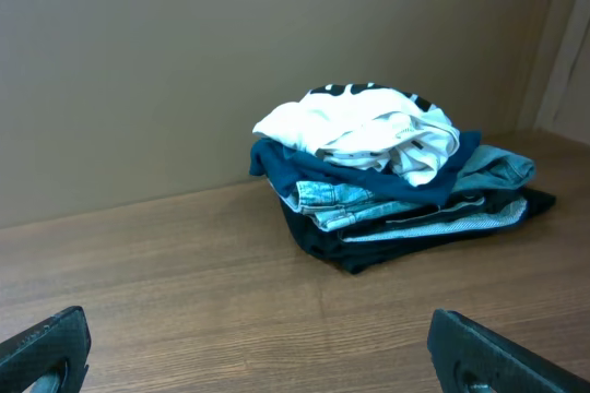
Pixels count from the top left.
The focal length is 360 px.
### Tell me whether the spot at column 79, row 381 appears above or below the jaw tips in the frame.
below

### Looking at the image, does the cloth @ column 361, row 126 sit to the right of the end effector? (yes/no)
yes

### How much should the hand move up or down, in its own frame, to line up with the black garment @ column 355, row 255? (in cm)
15.0 down

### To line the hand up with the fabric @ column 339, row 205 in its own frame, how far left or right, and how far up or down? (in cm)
8.1 to the right, 10.9 down

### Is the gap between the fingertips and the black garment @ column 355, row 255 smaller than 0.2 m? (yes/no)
no

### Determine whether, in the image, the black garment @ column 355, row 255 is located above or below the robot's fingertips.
above

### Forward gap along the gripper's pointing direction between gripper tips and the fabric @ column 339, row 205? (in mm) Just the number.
294

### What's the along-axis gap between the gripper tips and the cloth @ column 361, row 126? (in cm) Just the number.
32.6

